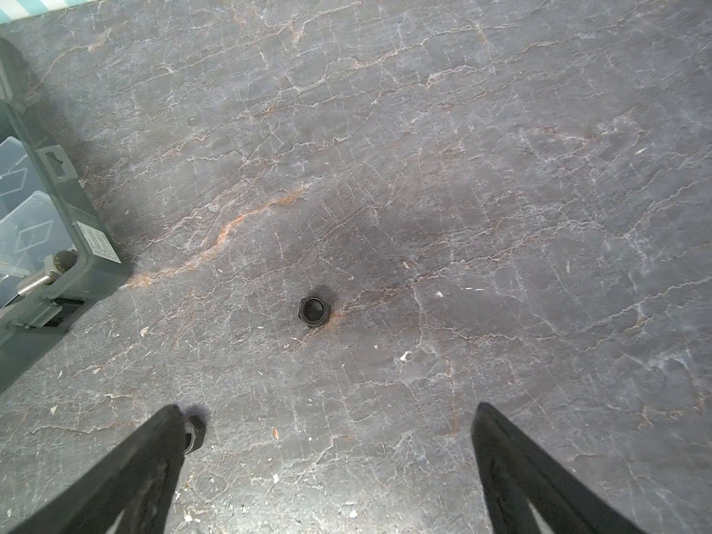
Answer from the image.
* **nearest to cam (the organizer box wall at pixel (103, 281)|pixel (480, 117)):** organizer box wall at pixel (103, 281)
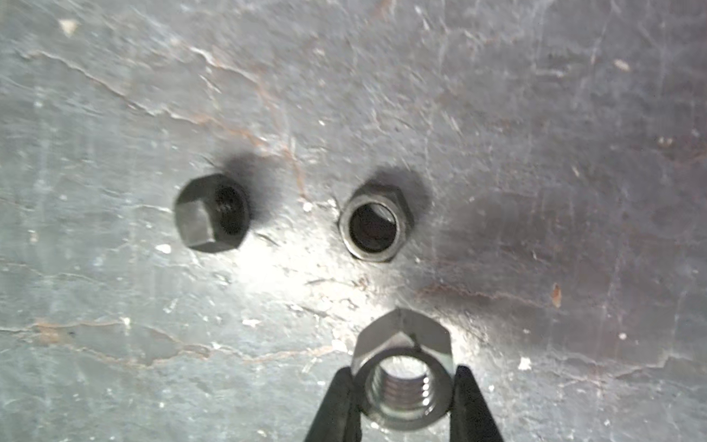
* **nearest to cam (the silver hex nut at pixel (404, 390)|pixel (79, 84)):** silver hex nut at pixel (404, 390)
